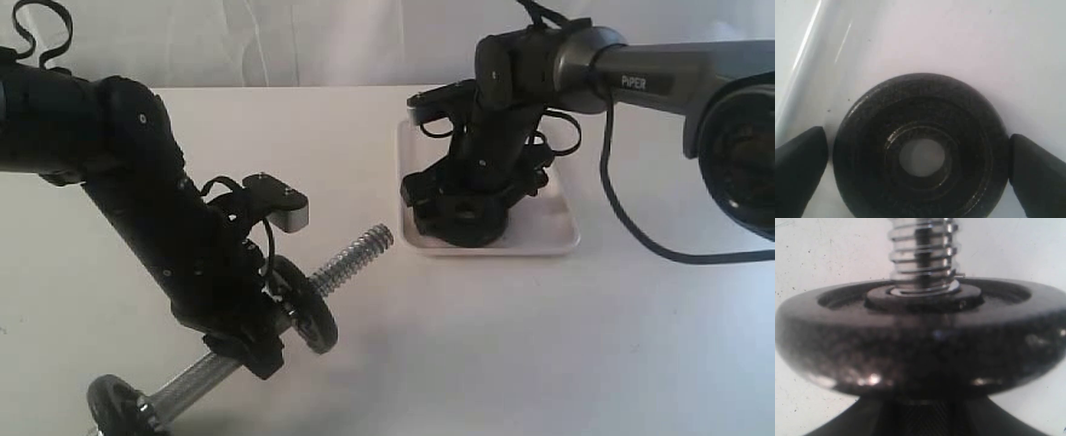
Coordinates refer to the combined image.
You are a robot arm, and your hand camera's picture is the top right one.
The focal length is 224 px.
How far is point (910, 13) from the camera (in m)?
0.10
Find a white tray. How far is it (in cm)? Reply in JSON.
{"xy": [957, 45], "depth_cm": 10.7}
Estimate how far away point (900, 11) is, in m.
0.10
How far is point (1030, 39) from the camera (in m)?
0.11
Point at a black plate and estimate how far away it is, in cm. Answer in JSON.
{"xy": [920, 154], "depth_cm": 11.0}
